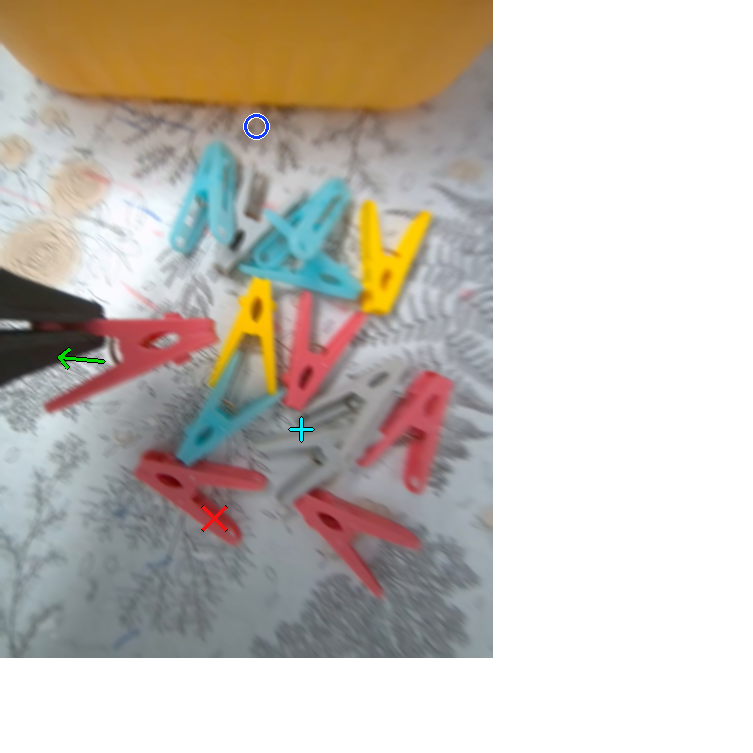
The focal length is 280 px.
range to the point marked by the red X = 13 cm
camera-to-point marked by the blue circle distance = 15 cm
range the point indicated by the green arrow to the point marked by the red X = 10 cm
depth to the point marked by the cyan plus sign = 14 cm
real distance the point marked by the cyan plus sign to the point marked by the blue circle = 16 cm
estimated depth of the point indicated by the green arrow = 7 cm
